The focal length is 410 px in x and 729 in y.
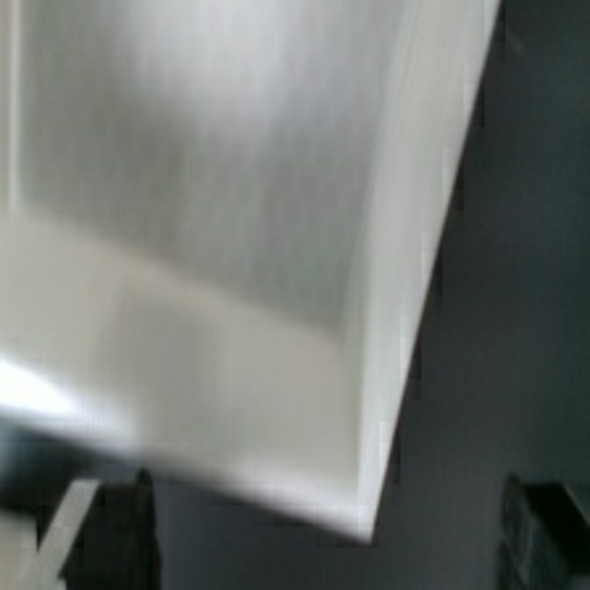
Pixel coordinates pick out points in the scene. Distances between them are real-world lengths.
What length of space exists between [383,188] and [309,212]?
0.071 feet

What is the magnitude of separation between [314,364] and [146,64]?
0.07m

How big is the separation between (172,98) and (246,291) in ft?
0.12

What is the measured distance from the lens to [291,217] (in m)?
0.12

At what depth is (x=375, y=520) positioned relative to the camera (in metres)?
0.15

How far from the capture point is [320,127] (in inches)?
4.58

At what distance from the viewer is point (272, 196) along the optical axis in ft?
0.40

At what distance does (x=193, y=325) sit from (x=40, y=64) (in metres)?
0.06

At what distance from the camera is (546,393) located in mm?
137

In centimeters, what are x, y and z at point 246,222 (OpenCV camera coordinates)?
(-1.6, -1.1, 12.2)

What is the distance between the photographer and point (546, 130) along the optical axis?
0.12m

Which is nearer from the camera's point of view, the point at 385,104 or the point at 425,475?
the point at 385,104

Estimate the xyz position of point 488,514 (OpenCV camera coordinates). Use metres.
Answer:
(0.067, 0.044, 0.147)

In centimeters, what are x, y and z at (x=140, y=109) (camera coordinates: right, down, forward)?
(-4.3, -2.8, 11.4)

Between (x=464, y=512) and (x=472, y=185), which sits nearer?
(x=472, y=185)

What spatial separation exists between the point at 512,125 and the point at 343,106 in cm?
4.8

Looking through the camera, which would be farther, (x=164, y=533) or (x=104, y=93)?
(x=164, y=533)

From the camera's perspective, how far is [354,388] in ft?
0.43

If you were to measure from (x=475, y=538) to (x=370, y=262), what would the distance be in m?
0.07

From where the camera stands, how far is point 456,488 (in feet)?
0.47

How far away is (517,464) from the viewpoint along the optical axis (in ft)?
0.47
